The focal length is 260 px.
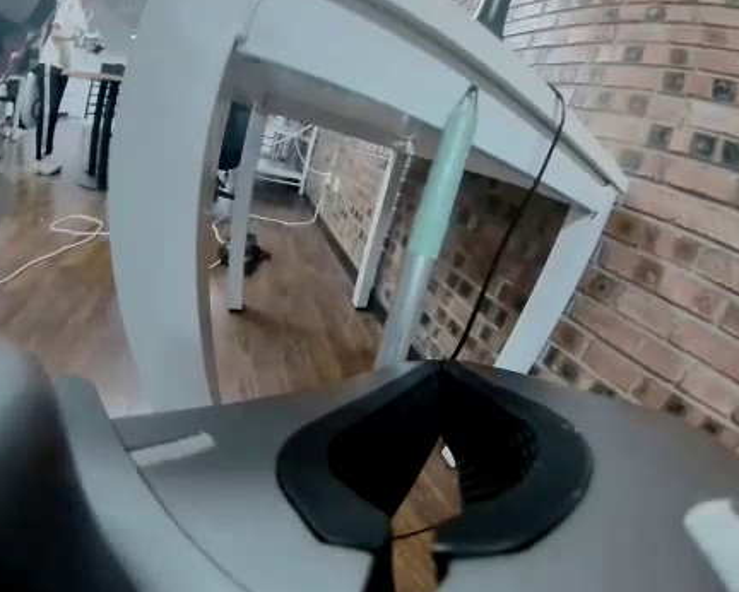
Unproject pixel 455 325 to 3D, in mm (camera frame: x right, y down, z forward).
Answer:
(244, 93, 727)

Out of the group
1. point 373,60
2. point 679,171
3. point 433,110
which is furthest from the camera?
point 679,171

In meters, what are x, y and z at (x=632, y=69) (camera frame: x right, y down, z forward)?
(0.487, -0.421, 0.200)

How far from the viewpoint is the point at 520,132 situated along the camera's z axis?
0.160 meters

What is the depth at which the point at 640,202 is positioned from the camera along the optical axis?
0.268 meters

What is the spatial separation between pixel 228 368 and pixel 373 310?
0.611m

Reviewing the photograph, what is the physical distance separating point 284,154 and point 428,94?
364.9 centimetres

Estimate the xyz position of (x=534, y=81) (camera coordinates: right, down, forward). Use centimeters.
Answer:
(11.8, -16.0, 12.3)

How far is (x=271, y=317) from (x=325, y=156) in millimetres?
1592

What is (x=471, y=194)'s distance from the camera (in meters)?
0.634

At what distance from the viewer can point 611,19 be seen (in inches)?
7.25

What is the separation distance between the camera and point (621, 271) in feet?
1.049

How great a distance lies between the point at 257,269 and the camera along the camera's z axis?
1267mm

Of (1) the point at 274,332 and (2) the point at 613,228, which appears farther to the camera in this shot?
(1) the point at 274,332

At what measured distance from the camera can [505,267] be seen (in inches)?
21.91

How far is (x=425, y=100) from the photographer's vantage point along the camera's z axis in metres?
0.127

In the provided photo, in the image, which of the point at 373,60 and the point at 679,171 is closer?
the point at 373,60

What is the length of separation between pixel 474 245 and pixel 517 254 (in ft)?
0.456

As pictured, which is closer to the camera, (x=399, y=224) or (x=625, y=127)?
(x=625, y=127)

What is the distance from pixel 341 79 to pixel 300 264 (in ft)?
4.455

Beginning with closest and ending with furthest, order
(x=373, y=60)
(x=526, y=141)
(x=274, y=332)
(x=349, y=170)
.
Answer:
(x=373, y=60) → (x=526, y=141) → (x=274, y=332) → (x=349, y=170)

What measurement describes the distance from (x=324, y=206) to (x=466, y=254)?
1.510 m

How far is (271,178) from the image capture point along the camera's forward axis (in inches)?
102.22
